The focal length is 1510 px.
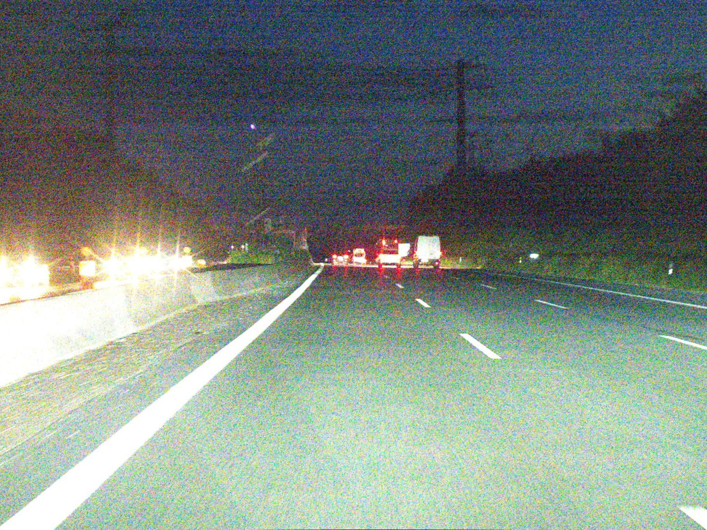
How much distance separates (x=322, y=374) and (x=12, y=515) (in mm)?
9189

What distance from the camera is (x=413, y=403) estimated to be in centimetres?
1447

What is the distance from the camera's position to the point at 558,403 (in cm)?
1464

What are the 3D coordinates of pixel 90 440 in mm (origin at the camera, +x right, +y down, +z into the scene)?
(-2009, 1330, 11604)

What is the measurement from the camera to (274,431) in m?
12.0

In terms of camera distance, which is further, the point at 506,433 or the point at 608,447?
the point at 506,433

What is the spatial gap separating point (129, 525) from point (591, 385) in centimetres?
914

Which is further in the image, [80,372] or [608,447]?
[80,372]

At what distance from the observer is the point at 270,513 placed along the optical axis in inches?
336

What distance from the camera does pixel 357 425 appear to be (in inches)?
498

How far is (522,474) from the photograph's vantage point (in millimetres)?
10124

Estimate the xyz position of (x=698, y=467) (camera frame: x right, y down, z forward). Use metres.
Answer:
(2.40, 1.40, 10.48)

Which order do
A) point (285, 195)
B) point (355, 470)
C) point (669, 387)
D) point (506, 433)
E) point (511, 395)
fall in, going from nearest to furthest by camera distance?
point (355, 470) < point (506, 433) < point (511, 395) < point (669, 387) < point (285, 195)

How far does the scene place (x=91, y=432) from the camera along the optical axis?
474 inches

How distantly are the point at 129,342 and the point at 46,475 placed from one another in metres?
13.4

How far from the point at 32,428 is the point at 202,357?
7.43 metres

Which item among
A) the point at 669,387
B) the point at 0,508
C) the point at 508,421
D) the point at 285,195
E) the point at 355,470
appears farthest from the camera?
the point at 285,195

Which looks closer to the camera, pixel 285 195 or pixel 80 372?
pixel 80 372

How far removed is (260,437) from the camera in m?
11.9

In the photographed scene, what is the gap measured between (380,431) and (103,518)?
14.1 ft

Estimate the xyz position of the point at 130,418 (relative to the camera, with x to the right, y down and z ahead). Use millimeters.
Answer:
(-1932, 1322, 13126)

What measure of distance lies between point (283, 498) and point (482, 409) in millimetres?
5236

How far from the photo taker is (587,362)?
19767mm
